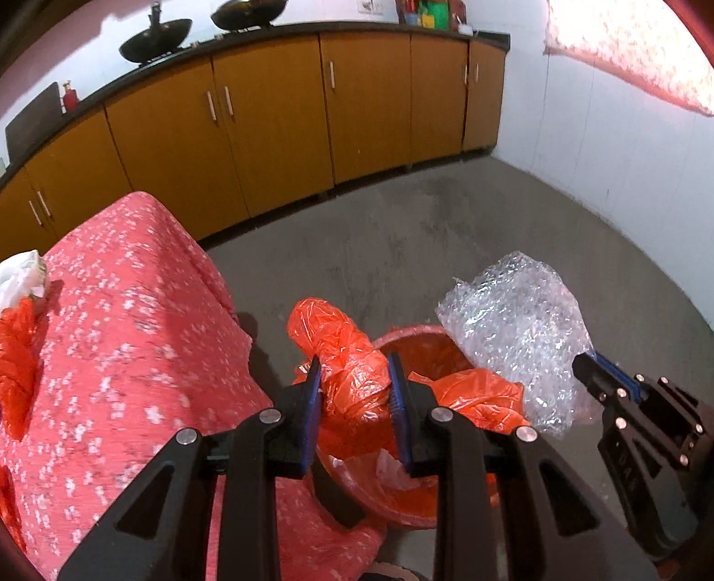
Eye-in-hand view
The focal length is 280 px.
Quick check: how far is the spot at pixel (173, 341) from the spot at pixel (521, 304)? I need it in millimetres. Leave out the unit.
264
Give the 3D distance separating the spot at pixel (417, 291) and the spot at pixel (517, 418). I need it in millimetres. Leave out the unit.
711
How far off is the spot at pixel (417, 291) from whoever took this picture? I need it in millimetres. Leave out the unit.
798
What's the depth to the spot at pixel (517, 418)? I need it in millimetres. Leave out the unit.
97
Depth to the spot at pixel (173, 341), please. I need it in millimetres. Leave out the unit.
165
the depth at the spot at pixel (333, 435)? I need it in millimetres. Leave out the unit.
101
camera to the spot at pixel (349, 465) distance pls
I need it in millimetres. Leave out the unit.
295
Is it the spot at pixel (233, 75) or the spot at pixel (521, 304) that's farther from the camera?
spot at pixel (233, 75)
